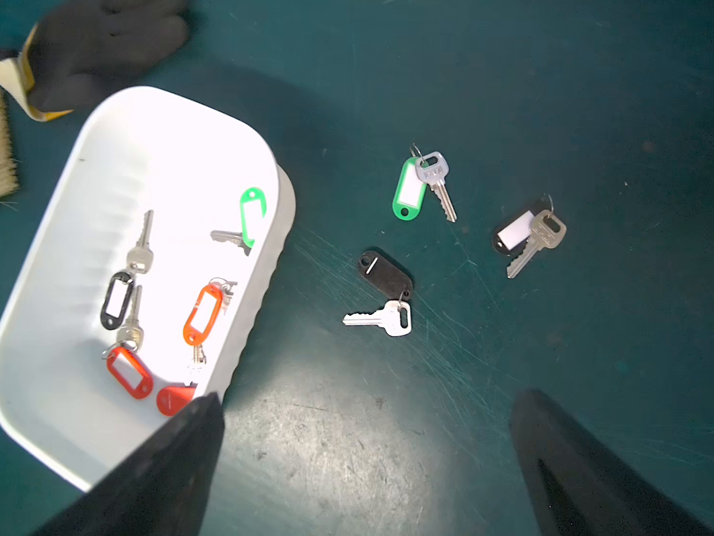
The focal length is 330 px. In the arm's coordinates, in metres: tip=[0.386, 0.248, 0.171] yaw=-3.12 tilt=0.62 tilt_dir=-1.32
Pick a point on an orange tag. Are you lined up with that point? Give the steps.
Orange tag: pixel (203, 313)
Spot straight below the gripper: (402, 339)
Error right in the image ≈ -0.167 m
Error up in the image ≈ 0.016 m
Image right, in the arm's axes = (cos(yaw), sin(yaw)) = (cos(-3.12), sin(-3.12)) = (-1.000, -0.022)
Image up, in the arm's axes = (-sin(yaw), cos(yaw)) = (0.022, -1.000)
Move = error right × image right + error up × image up = -0.167 × (-1.000, -0.022) + 0.016 × (0.022, -1.000) = (0.167, -0.012) m
New position = tip + move = (0.386, 0.248) + (0.167, -0.012) = (0.553, 0.236) m
Length of the move = √(0.167² + (-0.012)²) = 0.167 m
Lined up (within 0.02 m)? 0.167 ≥ 0.02, so no
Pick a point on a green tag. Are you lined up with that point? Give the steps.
Green tag: pixel (252, 215)
Spot straight below the gripper: (402, 339)
Error right in the image ≈ -0.123 m
Error up in the image ≈ 0.092 m
Image right, in the arm's axes = (cos(yaw), sin(yaw)) = (cos(-3.12), sin(-3.12)) = (-1.000, -0.022)
Image up, in the arm's axes = (-sin(yaw), cos(yaw)) = (0.022, -1.000)
Move = error right × image right + error up × image up = -0.123 × (-1.000, -0.022) + 0.092 × (0.022, -1.000) = (0.125, -0.089) m
New position = tip + move = (0.386, 0.248) + (0.125, -0.089) = (0.511, 0.159) m
Length of the move = √(0.125² + (-0.089)²) = 0.153 m
Lined up (within 0.02 m)? 0.153 ≥ 0.02, so no
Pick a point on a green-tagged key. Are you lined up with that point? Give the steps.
Green-tagged key: pixel (409, 190)
Spot straight below the gripper: (402, 339)
Error right in the image ≈ 0.007 m
Error up in the image ≈ 0.108 m
Image right, in the arm's axes = (cos(yaw), sin(yaw)) = (cos(-3.12), sin(-3.12)) = (-1.000, -0.022)
Image up, in the arm's axes = (-sin(yaw), cos(yaw)) = (0.022, -1.000)
Move = error right × image right + error up × image up = 0.007 × (-1.000, -0.022) + 0.108 × (0.022, -1.000) = (-0.005, -0.108) m
New position = tip + move = (0.386, 0.248) + (-0.005, -0.108) = (0.381, 0.140) m
Length of the move = √((-0.005)² + (-0.108)²) = 0.108 m
Lined up (within 0.02 m)? 0.108 ≥ 0.02, so no
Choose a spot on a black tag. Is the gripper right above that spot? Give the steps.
Black tag: pixel (117, 301)
Spot straight below the gripper: (402, 339)
Error right in the image ≈ -0.246 m
Error up in the image ≈ 0.023 m
Image right, in the arm's axes = (cos(yaw), sin(yaw)) = (cos(-3.12), sin(-3.12)) = (-1.000, -0.022)
Image up, in the arm's axes = (-sin(yaw), cos(yaw)) = (0.022, -1.000)
Move = error right × image right + error up × image up = -0.246 × (-1.000, -0.022) + 0.023 × (0.022, -1.000) = (0.247, -0.018) m
New position = tip + move = (0.386, 0.248) + (0.247, -0.018) = (0.633, 0.230) m
Length of the move = √(0.247² + (-0.018)²) = 0.248 m
Lined up (within 0.02 m)? 0.248 ≥ 0.02, so no
